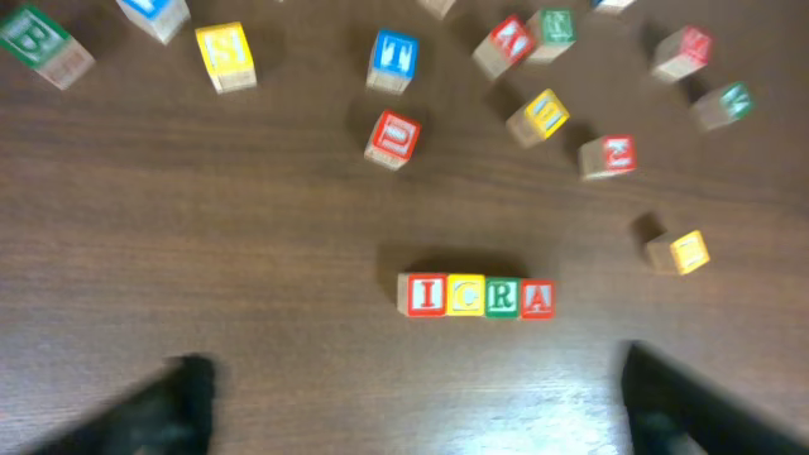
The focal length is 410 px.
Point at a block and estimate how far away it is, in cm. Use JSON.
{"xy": [34, 38], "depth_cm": 24.6}
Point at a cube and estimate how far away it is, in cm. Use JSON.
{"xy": [395, 54], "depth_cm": 30.5}
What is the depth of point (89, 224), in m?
0.273
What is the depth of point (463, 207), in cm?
34.4
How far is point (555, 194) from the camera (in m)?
0.368
